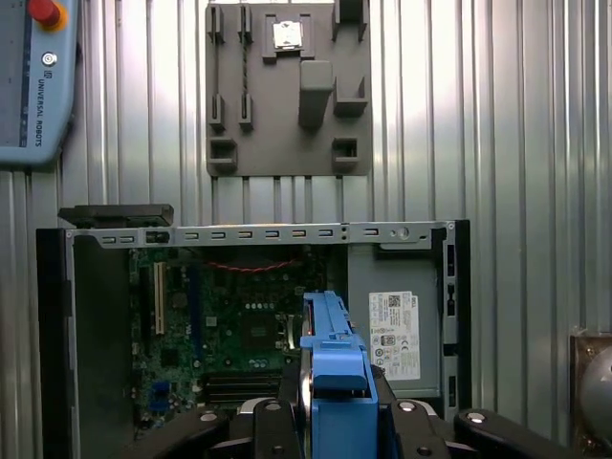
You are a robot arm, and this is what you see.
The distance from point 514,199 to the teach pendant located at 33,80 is 60.6 cm.
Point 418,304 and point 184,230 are 20.7 cm apart.
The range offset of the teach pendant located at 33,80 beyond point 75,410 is 12.3 cm.
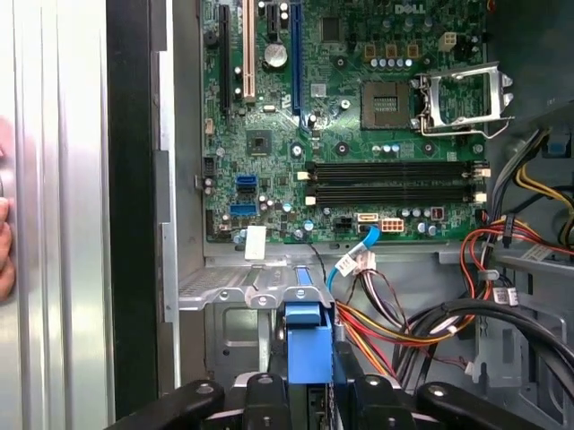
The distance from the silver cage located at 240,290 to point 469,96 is 27.2 cm.
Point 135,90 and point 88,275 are 24.0 cm apart.
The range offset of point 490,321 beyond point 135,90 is 11.7 cm.
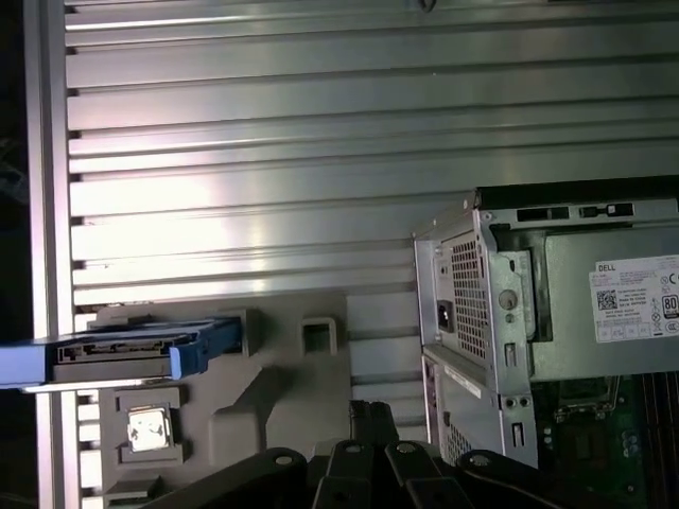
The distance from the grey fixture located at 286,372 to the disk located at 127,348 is 17.0 cm.
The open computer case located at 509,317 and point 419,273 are 16.3 cm apart.
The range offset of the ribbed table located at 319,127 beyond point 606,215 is 17.2 cm.
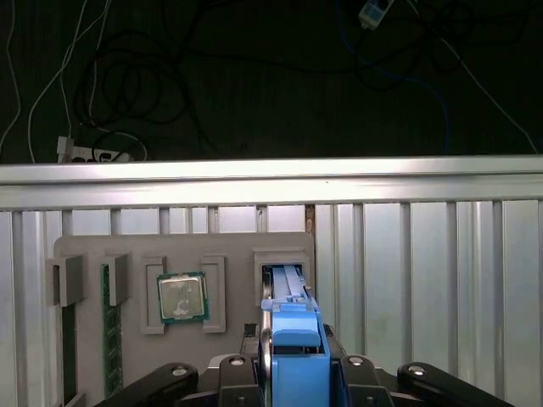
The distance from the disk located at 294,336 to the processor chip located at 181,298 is 15.6 cm.
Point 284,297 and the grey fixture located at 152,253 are 14.3 cm apart.
